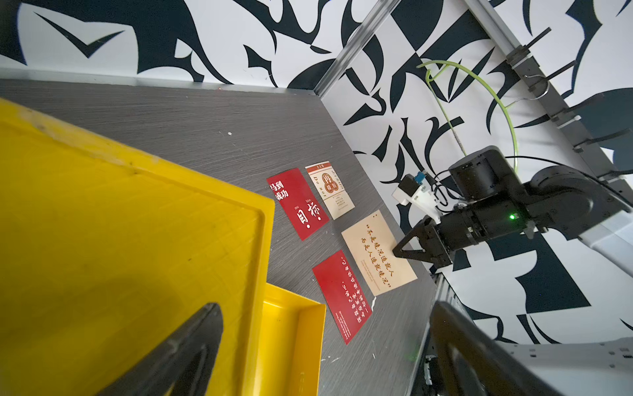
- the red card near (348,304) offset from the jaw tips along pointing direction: 24.1 centimetres
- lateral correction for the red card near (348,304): right
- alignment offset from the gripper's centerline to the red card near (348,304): right by 5.3 centimetres; down by 30.9 centimetres
